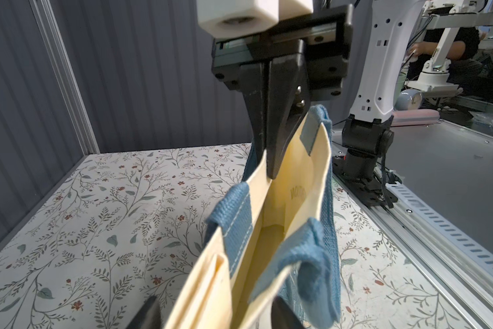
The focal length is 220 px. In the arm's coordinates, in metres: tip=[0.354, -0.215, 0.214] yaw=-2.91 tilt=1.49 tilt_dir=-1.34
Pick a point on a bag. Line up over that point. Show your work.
Bag: at (224, 295)
Spot straight below the gripper: (214, 306)
Gap right in the picture ~ 0.004 m
Gap up in the picture ~ -0.003 m
Picture right, in the arm's axes = (cos(yaw), sin(yaw)) = (cos(-2.91), sin(-2.91)) = (-0.973, -0.230)
Picture up, in the arm's axes = (-sin(yaw), cos(yaw)) = (0.230, -0.973)
Move = gap right * picture right + gap up * picture up = 0.004 * (-0.973, -0.230) + (-0.003) * (0.230, -0.973) = (-0.005, 0.002) m
Goal = tip + move = (0.354, -0.215) + (-0.005, 0.002) = (0.349, -0.213) m
Distance to move = sqrt((-0.005)**2 + 0.002**2) = 0.005 m
Lined up to begin with (within 0.02 m)? 0.005 < 0.02, so yes
